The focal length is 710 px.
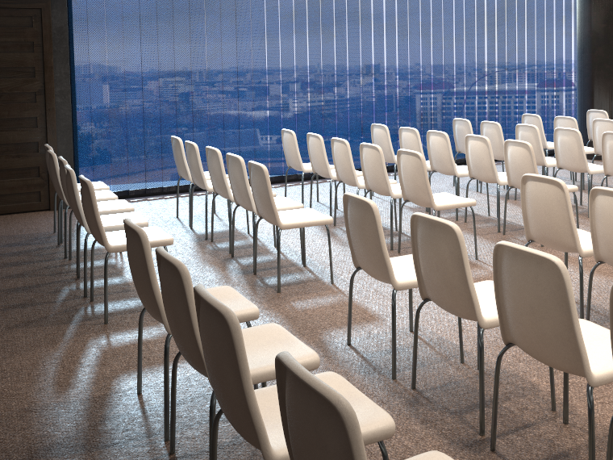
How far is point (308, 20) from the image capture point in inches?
367

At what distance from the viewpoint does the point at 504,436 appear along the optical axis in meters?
3.13

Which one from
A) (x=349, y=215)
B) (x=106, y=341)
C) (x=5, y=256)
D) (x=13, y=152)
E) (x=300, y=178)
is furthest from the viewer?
(x=300, y=178)

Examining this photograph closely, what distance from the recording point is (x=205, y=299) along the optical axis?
7.03ft

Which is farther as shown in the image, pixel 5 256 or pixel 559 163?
pixel 559 163

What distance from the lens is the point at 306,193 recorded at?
8.93 m

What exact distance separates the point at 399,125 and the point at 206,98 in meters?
2.93

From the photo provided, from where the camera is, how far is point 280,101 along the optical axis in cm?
945

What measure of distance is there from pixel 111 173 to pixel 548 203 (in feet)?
19.5

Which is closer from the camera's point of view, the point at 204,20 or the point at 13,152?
the point at 13,152

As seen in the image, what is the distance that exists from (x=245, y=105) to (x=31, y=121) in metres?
2.62

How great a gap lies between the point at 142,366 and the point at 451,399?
1.63m

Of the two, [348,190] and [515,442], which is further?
[348,190]

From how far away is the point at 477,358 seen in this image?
3.89 m

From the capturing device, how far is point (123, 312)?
15.8ft

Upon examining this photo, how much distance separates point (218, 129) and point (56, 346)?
5.25m

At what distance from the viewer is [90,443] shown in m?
3.22

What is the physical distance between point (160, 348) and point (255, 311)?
110 cm

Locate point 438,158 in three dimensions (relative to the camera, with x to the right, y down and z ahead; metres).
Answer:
(1.35, -0.72, 7.19)

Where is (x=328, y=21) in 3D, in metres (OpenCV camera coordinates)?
(0.30, -2.87, 9.49)

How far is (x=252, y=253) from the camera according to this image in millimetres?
6179

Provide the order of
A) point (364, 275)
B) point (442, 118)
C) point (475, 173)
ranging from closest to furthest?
point (364, 275), point (475, 173), point (442, 118)

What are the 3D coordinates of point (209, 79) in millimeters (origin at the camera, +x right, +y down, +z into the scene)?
(-1252, -1914, 8946)
